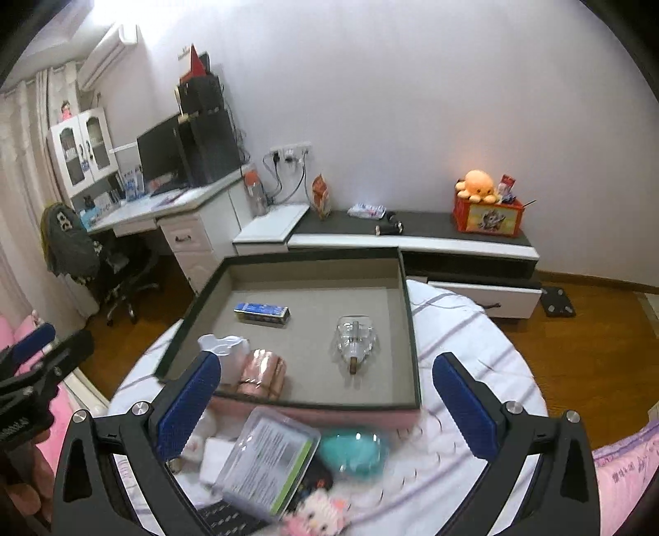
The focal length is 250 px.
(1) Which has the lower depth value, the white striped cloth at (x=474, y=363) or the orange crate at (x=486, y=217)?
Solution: The white striped cloth
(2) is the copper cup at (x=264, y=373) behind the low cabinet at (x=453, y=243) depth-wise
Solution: No
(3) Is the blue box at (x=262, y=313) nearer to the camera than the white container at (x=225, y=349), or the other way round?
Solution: The white container
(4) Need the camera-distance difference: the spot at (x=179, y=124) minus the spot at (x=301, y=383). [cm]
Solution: Approximately 63.2 centimeters
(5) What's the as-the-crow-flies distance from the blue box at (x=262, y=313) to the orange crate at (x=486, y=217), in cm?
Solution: Approximately 108.1 centimeters
